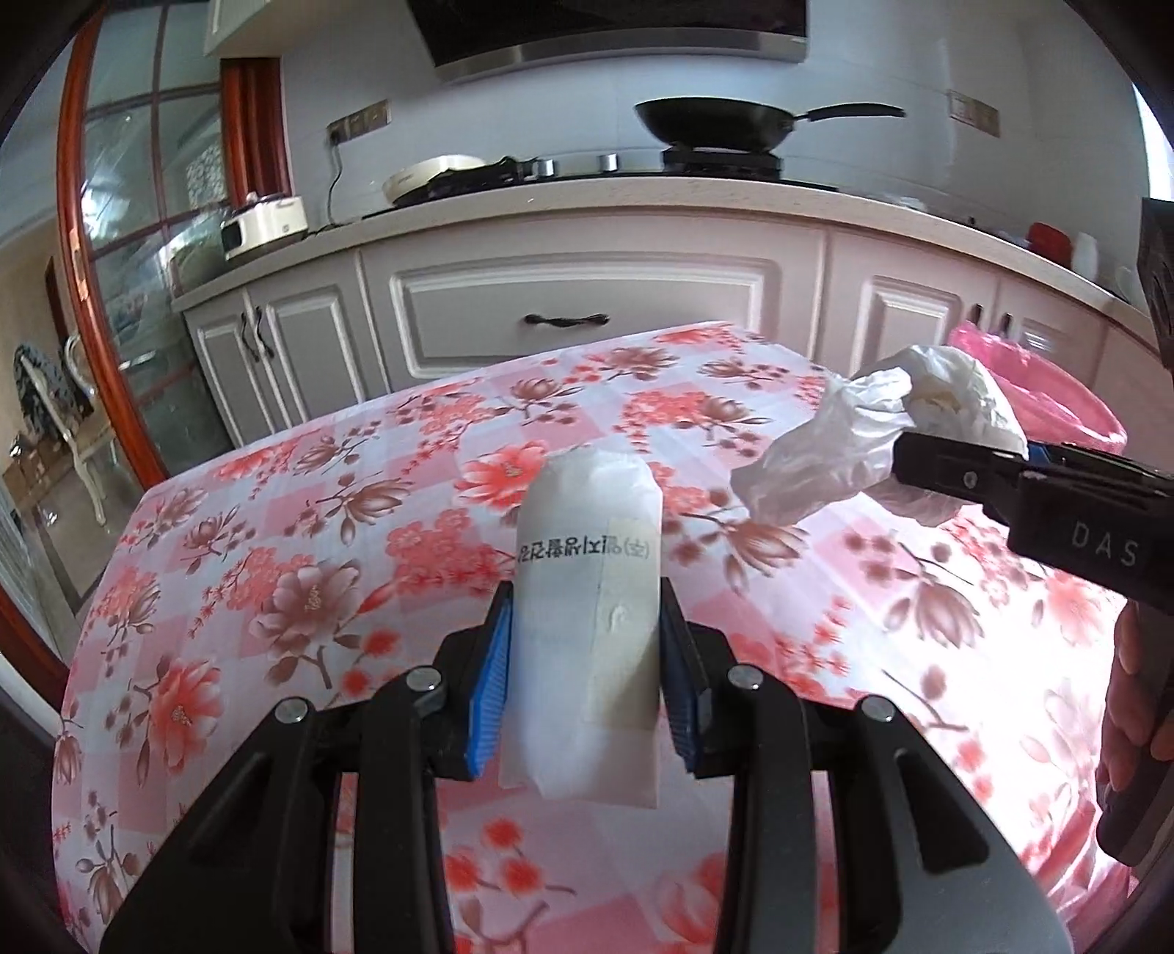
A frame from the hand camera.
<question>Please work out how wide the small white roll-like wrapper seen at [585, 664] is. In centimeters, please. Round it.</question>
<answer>approximately 3 centimeters</answer>
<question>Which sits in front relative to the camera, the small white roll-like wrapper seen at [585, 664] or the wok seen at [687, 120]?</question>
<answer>the small white roll-like wrapper</answer>
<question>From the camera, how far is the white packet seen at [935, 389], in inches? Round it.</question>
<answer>approximately 5 inches</answer>
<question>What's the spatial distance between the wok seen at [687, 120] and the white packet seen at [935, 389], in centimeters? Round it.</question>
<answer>approximately 73 centimeters</answer>
